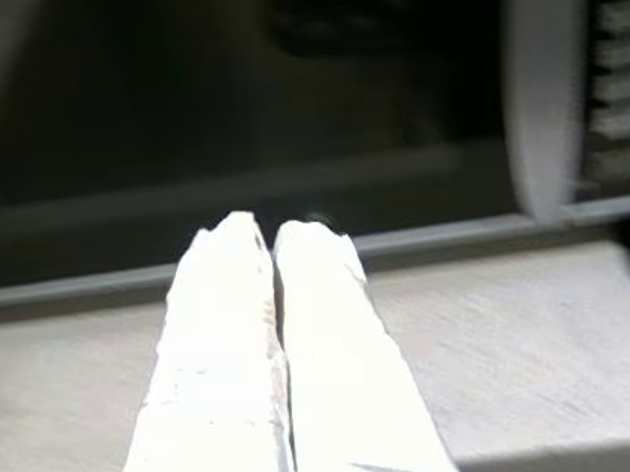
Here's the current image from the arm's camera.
Quick one: depth of point column 18, row 36 in cm? Number only.
50.7
Range to point column 52, row 48 in cm? Number only.
51.3
depth from camera for point column 587, row 145
Use cm. Number only.
55.9
